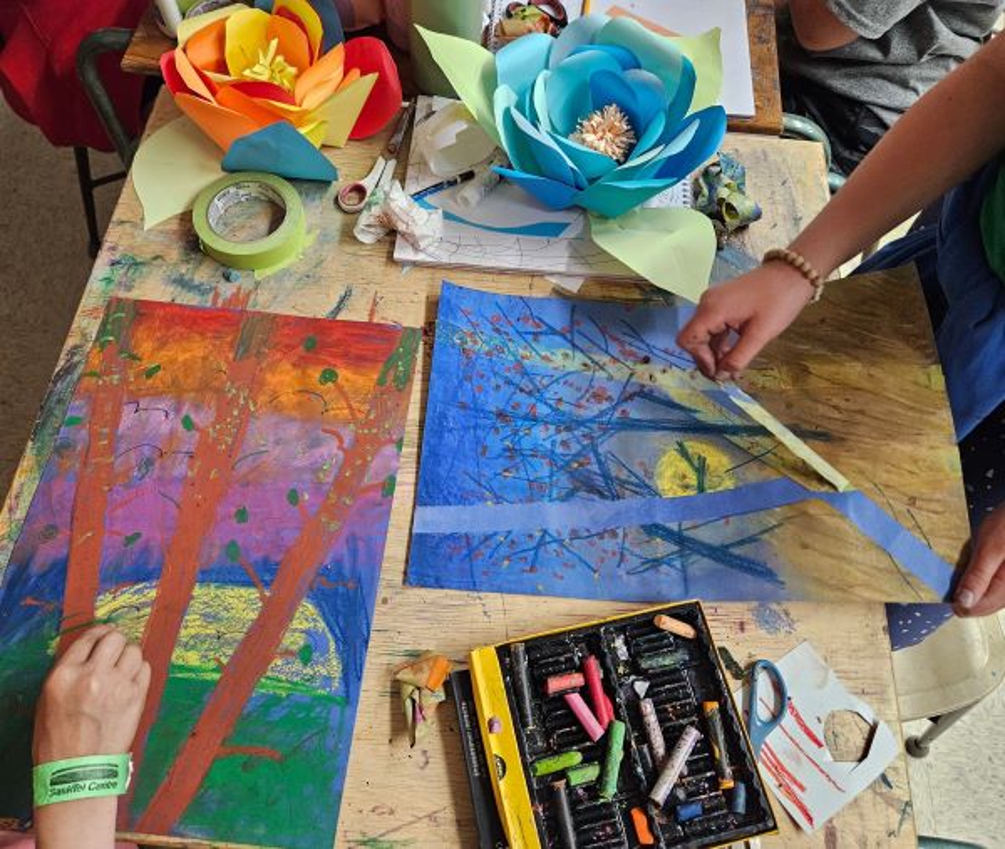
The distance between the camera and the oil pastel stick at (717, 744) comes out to 959 mm.
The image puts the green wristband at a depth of 924 mm.
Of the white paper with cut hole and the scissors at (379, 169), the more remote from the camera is the scissors.
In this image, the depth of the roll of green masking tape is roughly 1186 mm.
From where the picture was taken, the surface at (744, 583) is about 1033 mm away.
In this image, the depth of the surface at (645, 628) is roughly 997 mm.
